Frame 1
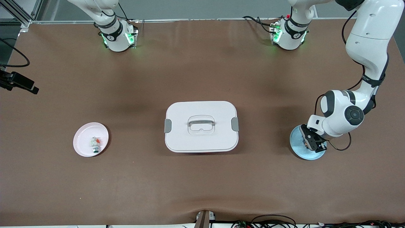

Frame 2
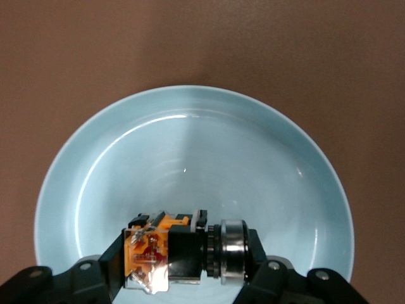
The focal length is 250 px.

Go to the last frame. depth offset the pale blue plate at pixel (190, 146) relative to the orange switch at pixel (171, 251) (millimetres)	24
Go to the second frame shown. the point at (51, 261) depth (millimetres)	151
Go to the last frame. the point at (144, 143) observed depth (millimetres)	148
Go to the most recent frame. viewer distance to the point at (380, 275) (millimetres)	156
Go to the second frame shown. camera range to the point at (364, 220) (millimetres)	154
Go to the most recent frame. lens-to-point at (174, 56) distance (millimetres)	150
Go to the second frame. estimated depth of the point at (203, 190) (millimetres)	151
